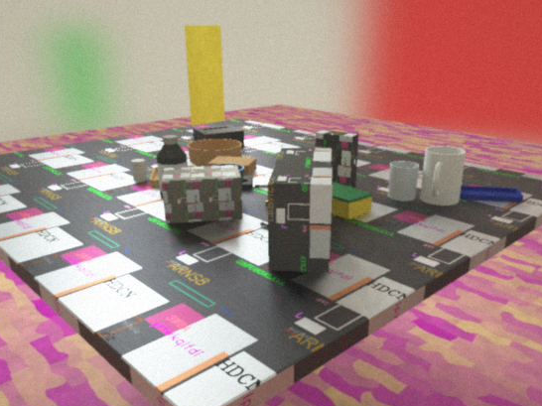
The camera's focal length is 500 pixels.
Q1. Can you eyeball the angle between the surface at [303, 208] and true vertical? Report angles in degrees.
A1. approximately 0 degrees

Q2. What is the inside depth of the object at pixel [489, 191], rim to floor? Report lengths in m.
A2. approximately 0.010 m

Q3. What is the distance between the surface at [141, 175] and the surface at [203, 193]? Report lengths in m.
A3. approximately 0.323 m

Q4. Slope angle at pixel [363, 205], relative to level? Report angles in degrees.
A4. approximately 90 degrees

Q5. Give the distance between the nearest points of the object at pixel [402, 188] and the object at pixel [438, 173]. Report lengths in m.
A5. approximately 0.009 m

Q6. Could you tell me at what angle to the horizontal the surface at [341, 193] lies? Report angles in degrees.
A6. approximately 2 degrees

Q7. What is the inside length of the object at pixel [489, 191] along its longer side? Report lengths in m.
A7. approximately 0.122 m

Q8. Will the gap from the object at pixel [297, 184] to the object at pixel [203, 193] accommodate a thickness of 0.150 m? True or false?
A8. false

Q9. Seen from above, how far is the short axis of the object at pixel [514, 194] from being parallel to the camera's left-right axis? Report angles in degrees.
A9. approximately 78 degrees

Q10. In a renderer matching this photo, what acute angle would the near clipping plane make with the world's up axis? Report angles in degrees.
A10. approximately 19 degrees

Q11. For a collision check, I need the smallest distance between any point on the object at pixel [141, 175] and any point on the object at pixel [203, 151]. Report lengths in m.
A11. approximately 0.164 m

